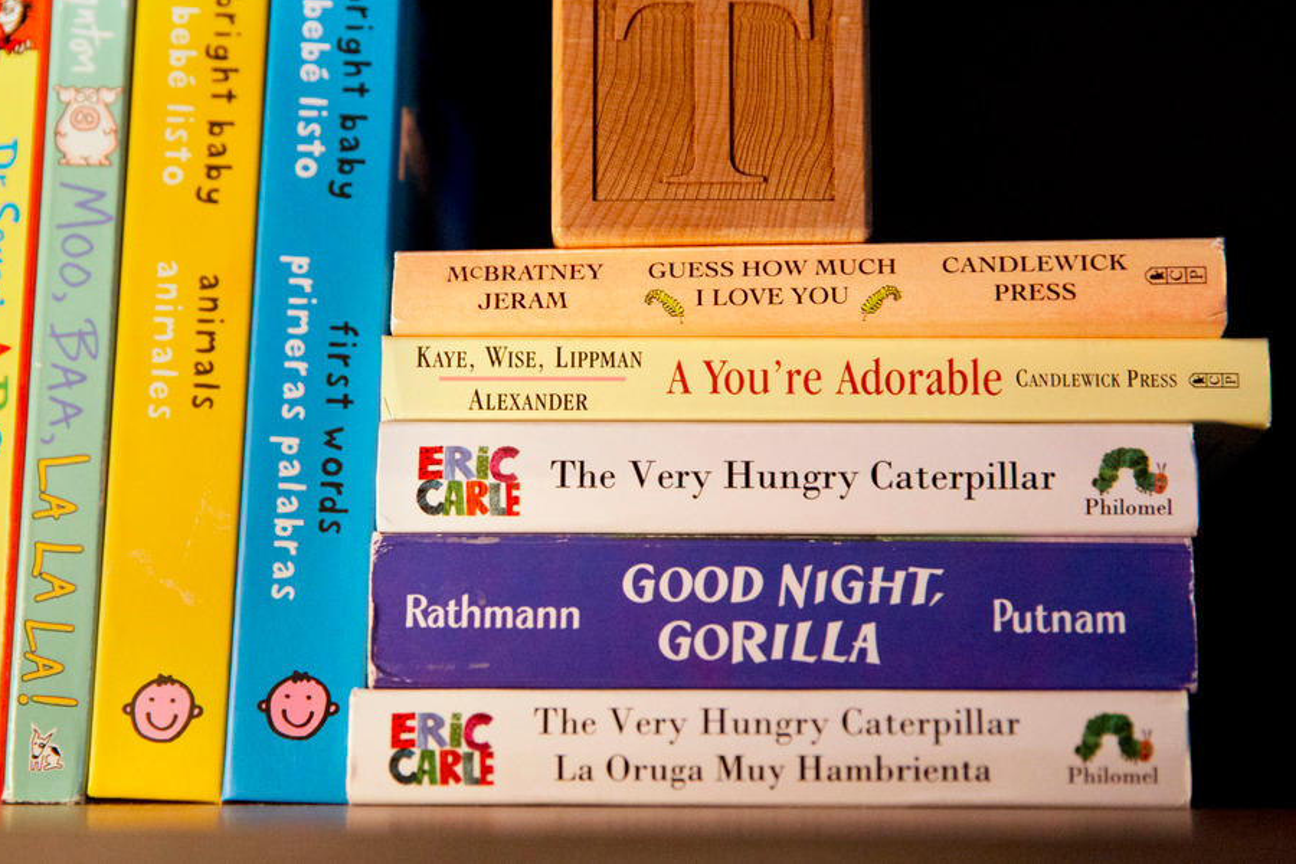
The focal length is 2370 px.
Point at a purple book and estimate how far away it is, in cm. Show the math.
Pixel: (784, 611)
Edges: (376, 611), (1190, 617)
Size in the image = √((1190 − 376)² + (617 − 611)²) = 814 px
True size ≈ 12.2 cm
Distance from the camera = focal length × true size ÷ size in the image = 2370 × 12.2 ÷ 814 = 35.5 cm
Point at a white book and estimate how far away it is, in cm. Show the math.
Pixel: (766, 749)
Edges: (354, 743), (1185, 749)
Size in the image = √((1185 − 354)² + (749 − 743)²) = 831 px
True size ≈ 12.3 cm
Distance from the camera = focal length × true size ÷ size in the image = 2370 × 12.3 ÷ 831 = 35.1 cm
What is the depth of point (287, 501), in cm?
36.8
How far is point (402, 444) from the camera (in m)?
0.361
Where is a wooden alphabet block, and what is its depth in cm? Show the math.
Pixel: (709, 91)
Edges: (553, 130), (863, 56)
Size in the image = √((863 − 553)² + (130 − 56)²) = 319 px
True size ≈ 5.1 cm
Distance from the camera = focal length × true size ÷ size in the image = 2370 × 5.1 ÷ 319 = 37.9 cm
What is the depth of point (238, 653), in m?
0.364
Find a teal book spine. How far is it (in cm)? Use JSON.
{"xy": [69, 362], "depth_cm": 37.0}
